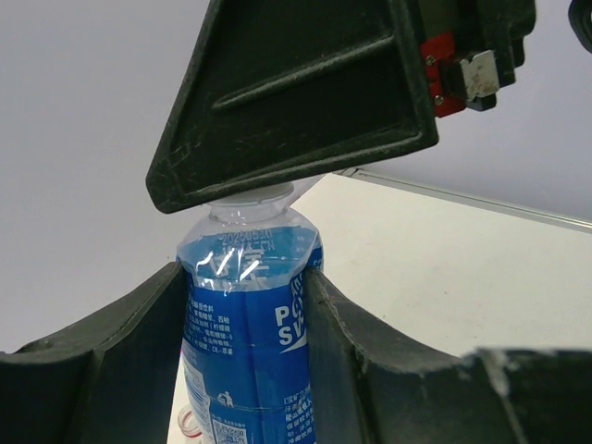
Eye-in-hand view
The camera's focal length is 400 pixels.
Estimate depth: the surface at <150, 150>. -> 0.671 m
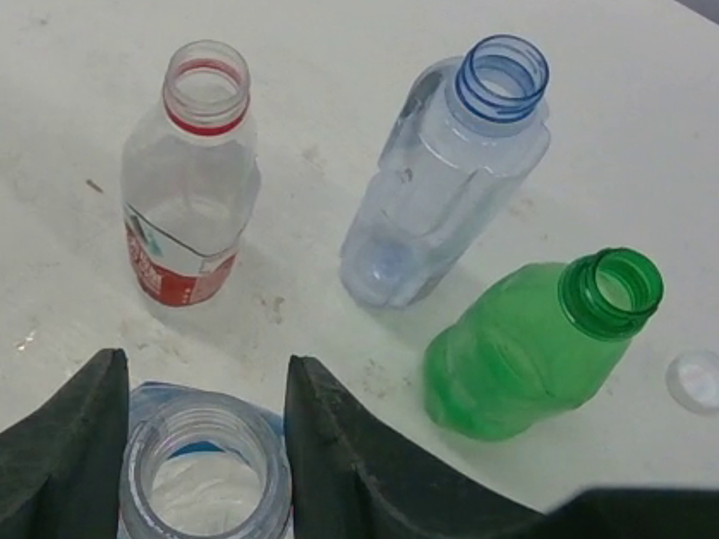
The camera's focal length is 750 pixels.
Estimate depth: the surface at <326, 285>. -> 0.420 m
